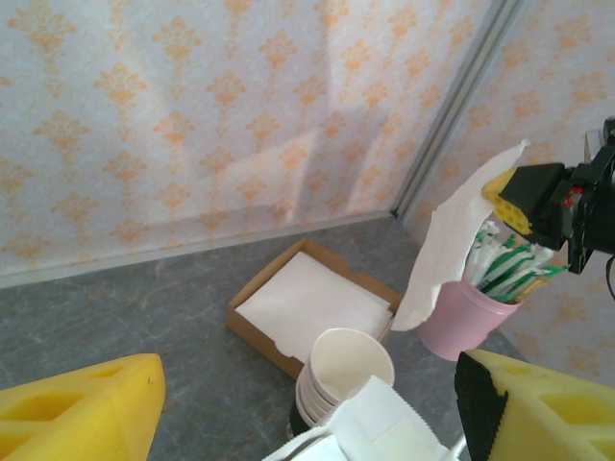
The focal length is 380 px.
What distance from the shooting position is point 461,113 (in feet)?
2.565

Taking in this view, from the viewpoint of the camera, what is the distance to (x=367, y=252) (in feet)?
2.619

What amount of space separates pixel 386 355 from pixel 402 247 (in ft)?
1.540

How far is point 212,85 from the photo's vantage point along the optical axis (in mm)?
536

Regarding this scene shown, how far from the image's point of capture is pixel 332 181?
799 mm

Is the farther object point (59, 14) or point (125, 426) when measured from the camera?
point (59, 14)

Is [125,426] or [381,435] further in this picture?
[381,435]

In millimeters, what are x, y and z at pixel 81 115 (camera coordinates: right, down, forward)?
(-283, -148, 478)

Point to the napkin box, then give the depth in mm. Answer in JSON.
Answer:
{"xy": [257, 338], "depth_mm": 544}

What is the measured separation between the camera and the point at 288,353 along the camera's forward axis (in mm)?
522

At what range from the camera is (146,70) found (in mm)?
479

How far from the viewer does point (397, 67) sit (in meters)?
0.671

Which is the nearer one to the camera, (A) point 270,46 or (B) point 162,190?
(A) point 270,46

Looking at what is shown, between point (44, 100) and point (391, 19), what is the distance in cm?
50.9

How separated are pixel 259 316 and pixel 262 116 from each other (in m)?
0.317

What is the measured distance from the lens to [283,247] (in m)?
0.748

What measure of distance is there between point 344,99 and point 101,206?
0.438m

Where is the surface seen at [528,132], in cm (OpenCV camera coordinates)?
(41.2, -18.2, 68.5)
